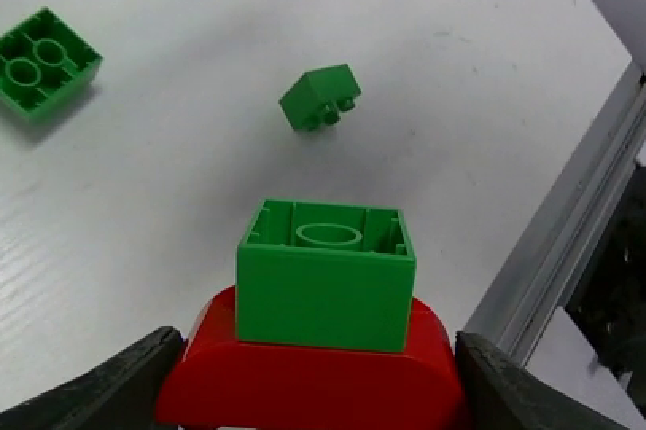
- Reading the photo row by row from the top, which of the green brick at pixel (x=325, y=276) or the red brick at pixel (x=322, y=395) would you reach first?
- The green brick.
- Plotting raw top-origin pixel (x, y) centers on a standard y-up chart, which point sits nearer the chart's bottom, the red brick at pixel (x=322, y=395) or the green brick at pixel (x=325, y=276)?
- The green brick.
